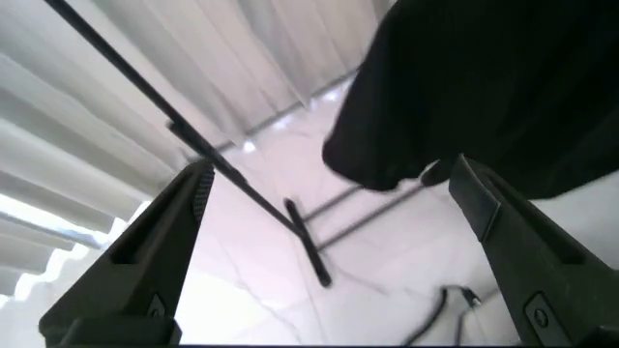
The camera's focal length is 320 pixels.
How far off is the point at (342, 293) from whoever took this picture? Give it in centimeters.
107.5
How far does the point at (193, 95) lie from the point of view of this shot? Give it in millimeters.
1356
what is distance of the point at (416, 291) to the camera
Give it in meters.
0.994
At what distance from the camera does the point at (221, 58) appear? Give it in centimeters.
132.7
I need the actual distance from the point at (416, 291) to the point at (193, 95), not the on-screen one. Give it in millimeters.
1159
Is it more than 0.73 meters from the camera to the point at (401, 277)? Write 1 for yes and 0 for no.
1
